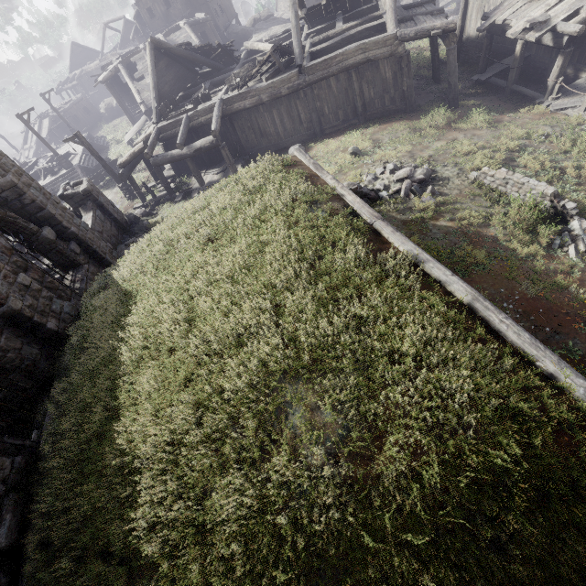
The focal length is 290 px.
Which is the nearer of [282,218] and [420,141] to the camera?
[282,218]

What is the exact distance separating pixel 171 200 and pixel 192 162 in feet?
10.4

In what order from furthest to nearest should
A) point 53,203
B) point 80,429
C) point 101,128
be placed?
point 101,128 → point 53,203 → point 80,429

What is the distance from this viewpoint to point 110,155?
95.7 ft

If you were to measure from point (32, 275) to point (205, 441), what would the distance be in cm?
864

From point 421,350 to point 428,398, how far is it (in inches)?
19.5

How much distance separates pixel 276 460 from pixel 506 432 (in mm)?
2223

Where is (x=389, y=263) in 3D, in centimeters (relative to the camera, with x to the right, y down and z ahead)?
(135, -42, 409)

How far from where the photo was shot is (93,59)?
165 ft

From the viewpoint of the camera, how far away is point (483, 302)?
367 cm

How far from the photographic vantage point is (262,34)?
3138 centimetres

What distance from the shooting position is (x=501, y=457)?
2.67 m

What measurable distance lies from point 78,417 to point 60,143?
53.2 m

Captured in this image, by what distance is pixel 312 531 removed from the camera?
2.85 meters

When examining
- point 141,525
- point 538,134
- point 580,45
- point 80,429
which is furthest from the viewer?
point 580,45

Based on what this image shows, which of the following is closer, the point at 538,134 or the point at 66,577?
the point at 66,577

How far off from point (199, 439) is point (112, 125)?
4858 centimetres

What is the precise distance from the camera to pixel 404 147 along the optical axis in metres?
13.0

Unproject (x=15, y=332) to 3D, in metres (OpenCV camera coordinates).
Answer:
(-6.68, 0.96, 7.04)

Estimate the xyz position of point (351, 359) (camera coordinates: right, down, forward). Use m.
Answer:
(0.68, 0.78, 3.43)

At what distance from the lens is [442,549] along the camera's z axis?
262 centimetres

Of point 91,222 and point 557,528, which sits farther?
point 91,222

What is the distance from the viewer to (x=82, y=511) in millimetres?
3811
